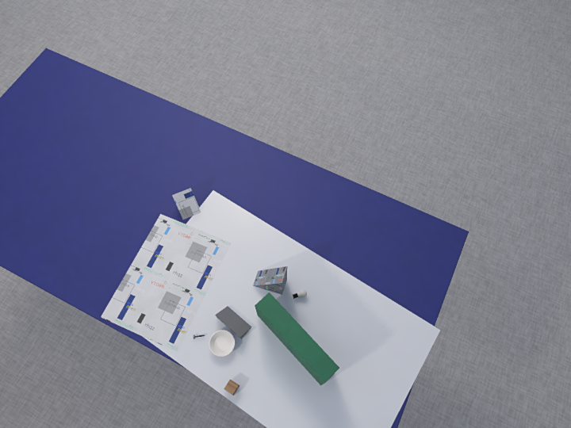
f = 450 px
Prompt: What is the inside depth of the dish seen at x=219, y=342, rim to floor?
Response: 1.4 cm

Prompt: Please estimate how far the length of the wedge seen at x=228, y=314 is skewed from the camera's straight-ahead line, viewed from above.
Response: 51°

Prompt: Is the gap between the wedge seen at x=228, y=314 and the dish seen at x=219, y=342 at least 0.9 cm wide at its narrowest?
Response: Nope

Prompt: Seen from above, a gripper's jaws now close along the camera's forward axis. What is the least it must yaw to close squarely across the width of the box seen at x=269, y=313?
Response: 47°

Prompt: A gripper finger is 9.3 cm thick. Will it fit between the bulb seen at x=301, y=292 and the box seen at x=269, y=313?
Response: Nope

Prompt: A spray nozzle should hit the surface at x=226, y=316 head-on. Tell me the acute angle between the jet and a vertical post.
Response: 44°

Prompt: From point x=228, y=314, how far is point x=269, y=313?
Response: 14.8 cm

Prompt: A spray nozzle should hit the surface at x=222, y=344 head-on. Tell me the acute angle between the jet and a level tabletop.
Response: 90°

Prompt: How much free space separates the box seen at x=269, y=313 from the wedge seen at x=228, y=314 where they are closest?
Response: 2.8 cm

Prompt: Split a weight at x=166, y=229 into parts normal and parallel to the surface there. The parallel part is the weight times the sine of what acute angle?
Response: 0°

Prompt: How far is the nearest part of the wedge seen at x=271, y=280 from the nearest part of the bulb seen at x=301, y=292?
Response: 2.4 cm

